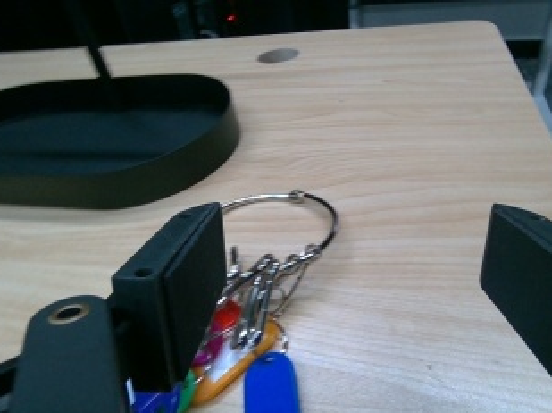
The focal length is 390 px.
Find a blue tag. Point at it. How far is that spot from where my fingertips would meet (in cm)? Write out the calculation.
Where the fingertips would meet: at (353, 237), depth ~ 11.2 cm
Blue tag: at (272, 401), depth ~ 14.6 cm
Forward = object depth - fingertip depth = 14.6 - 11.2 = 3.4 cm
Right of the fingertips ~ -2.8 cm
Down from the fingertips ~ 6.4 cm
Distance = sqrt(forward**2 + right**2 + down**2) = sqrt(3.4**2 + (-2.8)**2 + 6.4**2) = 7.8 cm
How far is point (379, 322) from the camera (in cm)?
17.3
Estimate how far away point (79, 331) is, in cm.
6.0
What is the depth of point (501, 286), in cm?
9.4
